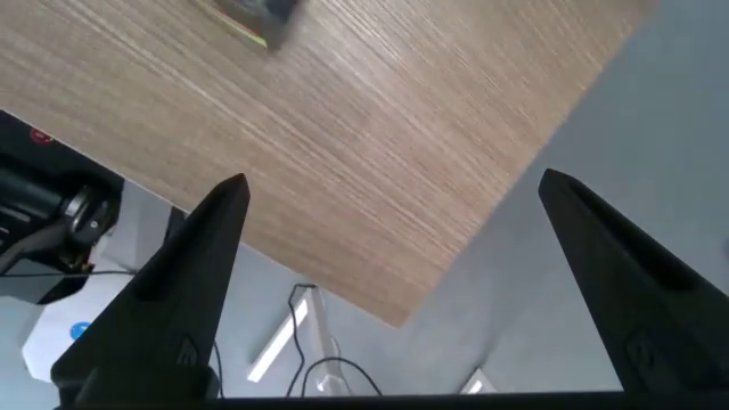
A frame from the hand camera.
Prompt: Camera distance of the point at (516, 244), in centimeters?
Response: 118.3 cm

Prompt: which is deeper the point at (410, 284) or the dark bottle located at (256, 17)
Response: The point at (410, 284)

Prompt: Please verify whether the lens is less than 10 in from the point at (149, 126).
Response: Yes

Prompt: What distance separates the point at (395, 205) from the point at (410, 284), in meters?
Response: 0.060 m

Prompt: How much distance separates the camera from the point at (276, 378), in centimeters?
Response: 117.5 cm

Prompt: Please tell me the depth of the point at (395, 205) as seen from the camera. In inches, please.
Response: 9.3 in

